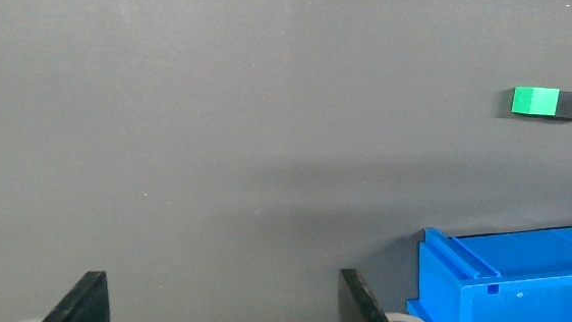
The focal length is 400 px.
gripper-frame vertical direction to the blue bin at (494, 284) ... down
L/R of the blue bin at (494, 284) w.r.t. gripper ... right
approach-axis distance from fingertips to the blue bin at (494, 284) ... 0.260 m
